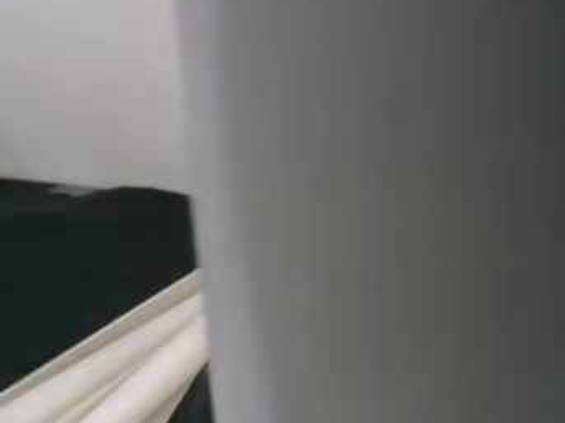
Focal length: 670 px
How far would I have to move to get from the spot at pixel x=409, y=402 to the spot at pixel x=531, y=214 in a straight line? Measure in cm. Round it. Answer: Approximately 2 cm.
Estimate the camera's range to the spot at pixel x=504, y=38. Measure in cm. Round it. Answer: About 5 cm.
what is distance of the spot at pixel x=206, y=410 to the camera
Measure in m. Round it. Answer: Its depth is about 0.08 m.
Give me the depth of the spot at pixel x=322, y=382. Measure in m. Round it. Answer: It's roughly 0.06 m from the lens.
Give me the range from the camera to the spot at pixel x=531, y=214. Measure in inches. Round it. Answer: Somewhere near 2 in.
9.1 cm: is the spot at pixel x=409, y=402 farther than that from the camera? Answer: No.
